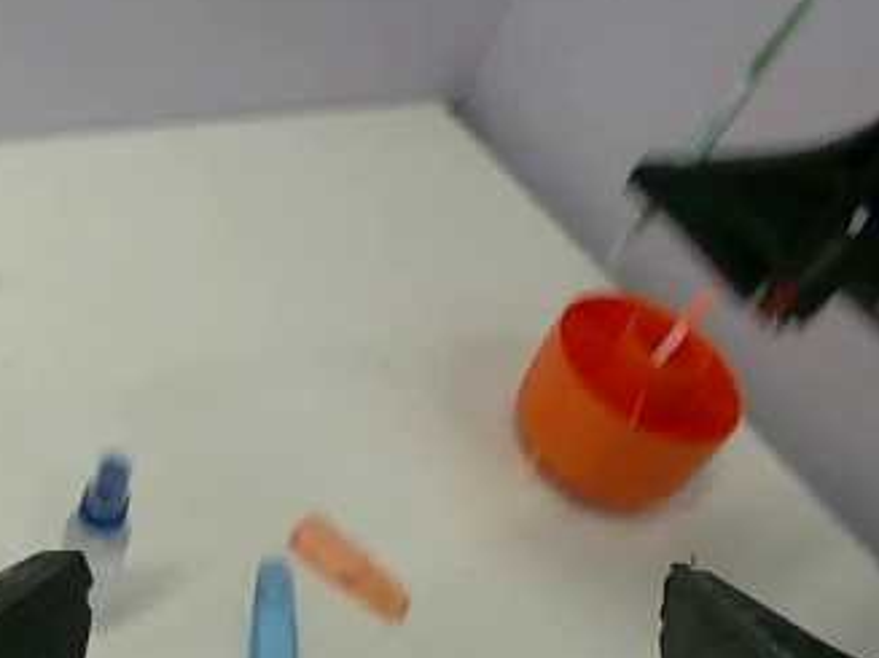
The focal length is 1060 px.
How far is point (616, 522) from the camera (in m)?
0.774
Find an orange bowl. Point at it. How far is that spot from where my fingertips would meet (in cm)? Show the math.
Where the fingertips would meet: pixel (368, 582), depth ≈ 14.9 cm
Orange bowl: pixel (616, 428), depth ≈ 69.9 cm
Ahead = object depth - fingertip depth = 69.9 - 14.9 = 55.0 cm
Right of the fingertips ≈ 14.2 cm
Down from the fingertips ≈ -4.0 cm
Distance = √(ahead² + right² + down²) = √(55.0² + 14.2² + (-4.0)²) = 56.9 cm
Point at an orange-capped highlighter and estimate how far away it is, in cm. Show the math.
Location: (323, 546)
Edges: (296, 524), (405, 612)
Span in pixels = √((405 - 296)² + (612 - 524)²) = 140 px
Real span ≈ 8.6 cm
Distance = focal length · real span / span in pixels = 1060 · 8.6 / 140 = 65.1 cm
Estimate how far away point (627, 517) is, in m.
0.780
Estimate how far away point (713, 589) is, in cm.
12.6
